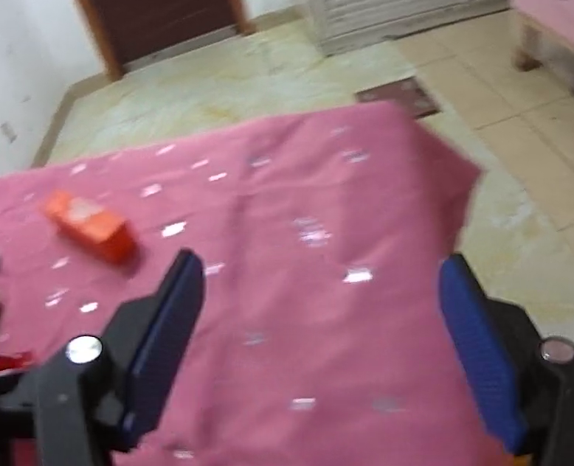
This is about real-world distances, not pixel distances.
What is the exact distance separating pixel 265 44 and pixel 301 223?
2.22 metres

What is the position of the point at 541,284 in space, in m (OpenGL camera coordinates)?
(0.609, -0.146, -0.981)

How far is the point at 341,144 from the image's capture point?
0.31m

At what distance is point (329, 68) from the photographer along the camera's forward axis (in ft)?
6.29

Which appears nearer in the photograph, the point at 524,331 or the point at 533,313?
the point at 524,331

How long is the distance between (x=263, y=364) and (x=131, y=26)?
2.61 m

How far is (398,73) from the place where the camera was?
5.742ft

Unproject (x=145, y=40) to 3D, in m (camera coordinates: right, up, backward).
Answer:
(-0.852, 1.099, -2.409)

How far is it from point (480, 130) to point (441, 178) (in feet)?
3.81

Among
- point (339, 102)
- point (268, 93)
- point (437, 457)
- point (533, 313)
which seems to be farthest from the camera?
point (268, 93)

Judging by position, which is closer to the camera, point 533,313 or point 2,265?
point 2,265

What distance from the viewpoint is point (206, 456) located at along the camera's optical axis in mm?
190

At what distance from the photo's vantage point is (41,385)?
7.1cm

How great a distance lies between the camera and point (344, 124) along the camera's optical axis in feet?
1.06

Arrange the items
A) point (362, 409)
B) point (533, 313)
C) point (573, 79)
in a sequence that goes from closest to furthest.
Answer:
1. point (362, 409)
2. point (533, 313)
3. point (573, 79)

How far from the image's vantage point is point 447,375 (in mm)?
190

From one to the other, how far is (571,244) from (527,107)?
2.035 ft

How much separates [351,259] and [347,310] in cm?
3.3

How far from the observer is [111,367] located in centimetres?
7.9

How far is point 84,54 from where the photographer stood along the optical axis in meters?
2.37

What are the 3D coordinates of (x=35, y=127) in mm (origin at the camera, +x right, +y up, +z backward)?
(-1291, 477, -2014)

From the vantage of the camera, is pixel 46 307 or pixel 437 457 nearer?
pixel 437 457

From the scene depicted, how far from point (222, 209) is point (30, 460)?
8.05 inches
